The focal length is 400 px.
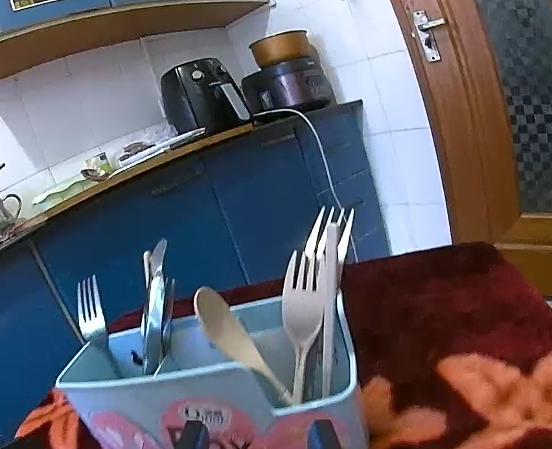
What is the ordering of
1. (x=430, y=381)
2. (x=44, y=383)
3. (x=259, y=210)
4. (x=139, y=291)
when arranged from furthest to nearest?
(x=259, y=210), (x=139, y=291), (x=44, y=383), (x=430, y=381)

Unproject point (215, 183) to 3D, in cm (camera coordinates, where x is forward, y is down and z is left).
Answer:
(100.9, -10.9, 15.2)

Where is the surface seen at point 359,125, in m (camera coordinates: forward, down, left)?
(1.519, -0.402, -0.325)

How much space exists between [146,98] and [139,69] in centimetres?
13.1

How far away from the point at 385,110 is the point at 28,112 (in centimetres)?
124.1

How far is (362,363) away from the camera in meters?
0.310

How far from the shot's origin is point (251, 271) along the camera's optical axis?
108.3cm

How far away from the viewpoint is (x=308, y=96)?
139.2cm

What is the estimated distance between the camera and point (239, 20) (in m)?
1.651

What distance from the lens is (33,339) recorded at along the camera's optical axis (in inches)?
26.02

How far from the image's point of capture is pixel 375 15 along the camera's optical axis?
4.215 feet

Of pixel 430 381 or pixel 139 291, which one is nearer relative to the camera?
pixel 430 381

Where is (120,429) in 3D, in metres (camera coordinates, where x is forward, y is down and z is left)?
(0.212, 0.125, 0.099)

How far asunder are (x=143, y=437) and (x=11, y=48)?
1.153 metres

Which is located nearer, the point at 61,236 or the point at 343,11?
the point at 61,236

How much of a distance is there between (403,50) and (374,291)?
1170 mm

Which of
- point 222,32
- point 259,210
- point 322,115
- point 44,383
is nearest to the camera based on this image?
point 44,383

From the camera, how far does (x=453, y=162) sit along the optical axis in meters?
1.249

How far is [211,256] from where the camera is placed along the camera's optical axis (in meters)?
0.991

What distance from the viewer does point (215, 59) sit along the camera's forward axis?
1277 mm

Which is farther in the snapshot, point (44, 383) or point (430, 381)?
point (44, 383)

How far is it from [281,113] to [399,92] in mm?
448

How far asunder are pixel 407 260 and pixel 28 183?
114.6 centimetres
